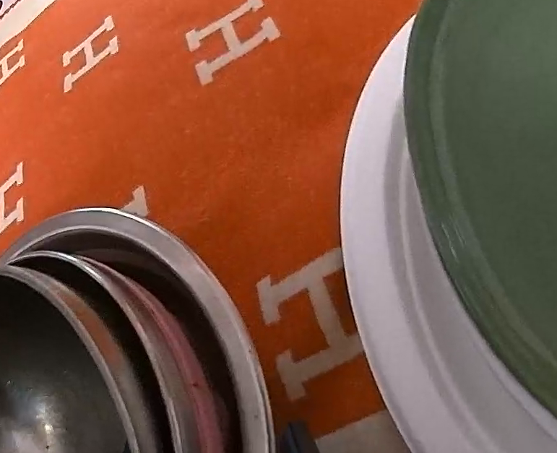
The offset in depth of point 92,114 relative to point 324,45 is 4.6 cm.
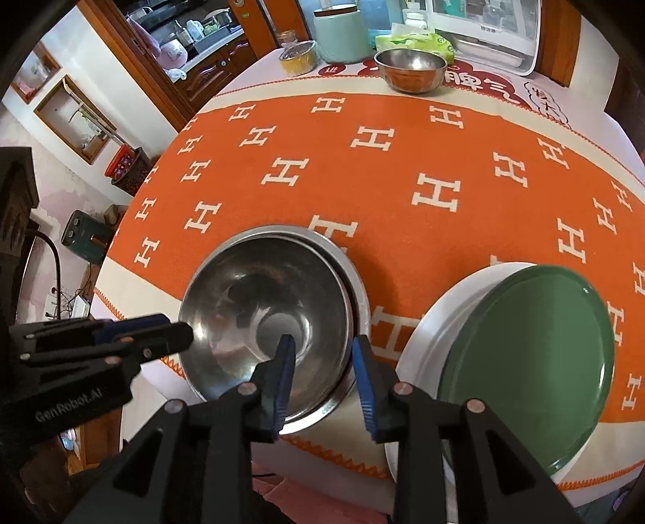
The offset in depth of point 294,177 relative to point 413,241 is 5.9 cm.
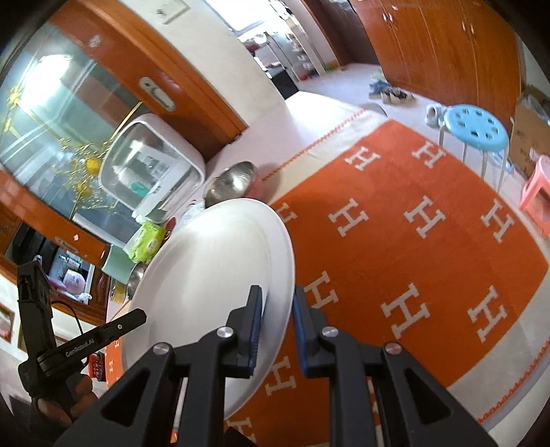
The offset in depth of point 419,118 relative to point 323,341 is 106.5 cm.
